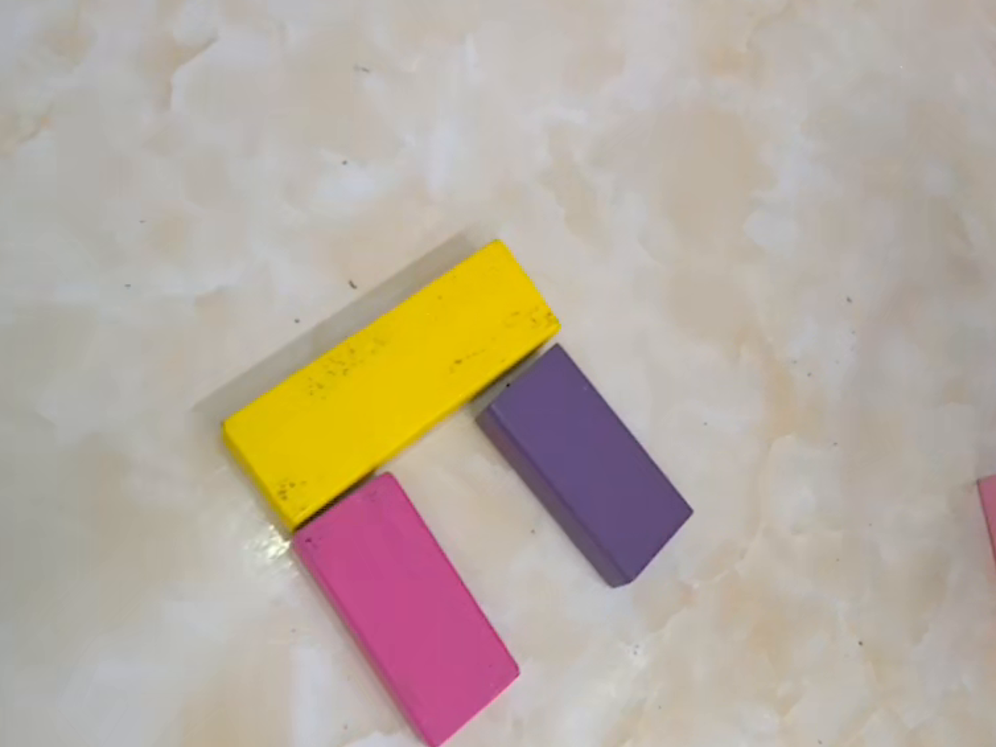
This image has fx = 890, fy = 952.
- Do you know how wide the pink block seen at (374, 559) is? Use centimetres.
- 2.9 cm
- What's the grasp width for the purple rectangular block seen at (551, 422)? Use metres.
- 0.031 m
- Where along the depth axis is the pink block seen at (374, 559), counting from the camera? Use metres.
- 0.218 m
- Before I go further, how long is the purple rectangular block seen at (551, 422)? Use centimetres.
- 5.9 cm
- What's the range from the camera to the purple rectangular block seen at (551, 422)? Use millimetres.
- 242 mm
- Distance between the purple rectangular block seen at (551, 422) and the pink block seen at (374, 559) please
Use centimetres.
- 5.9 cm
